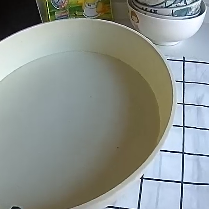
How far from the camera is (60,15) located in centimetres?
46.1

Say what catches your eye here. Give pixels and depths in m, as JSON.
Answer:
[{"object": "large round cream basin", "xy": [157, 74], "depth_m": 0.297}]

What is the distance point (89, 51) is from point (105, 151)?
0.178 meters

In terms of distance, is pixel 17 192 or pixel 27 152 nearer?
pixel 17 192

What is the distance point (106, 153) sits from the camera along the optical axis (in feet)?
0.878

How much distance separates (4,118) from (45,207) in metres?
0.144

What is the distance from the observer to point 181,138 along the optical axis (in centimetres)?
29.7

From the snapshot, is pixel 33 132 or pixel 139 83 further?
pixel 139 83

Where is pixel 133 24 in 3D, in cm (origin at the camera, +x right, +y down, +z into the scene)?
(4.7, -13.6, 39.4)

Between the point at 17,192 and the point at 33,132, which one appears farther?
the point at 33,132

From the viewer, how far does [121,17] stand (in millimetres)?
478

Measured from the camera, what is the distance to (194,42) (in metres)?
0.428

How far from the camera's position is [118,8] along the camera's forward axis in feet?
1.537

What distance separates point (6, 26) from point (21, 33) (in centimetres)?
11.5

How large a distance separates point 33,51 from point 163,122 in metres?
0.236

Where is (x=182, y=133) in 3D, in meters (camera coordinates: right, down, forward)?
(0.100, 0.036, 0.302)

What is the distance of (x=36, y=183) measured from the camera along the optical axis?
252 millimetres

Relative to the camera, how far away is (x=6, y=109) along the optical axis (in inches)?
12.84
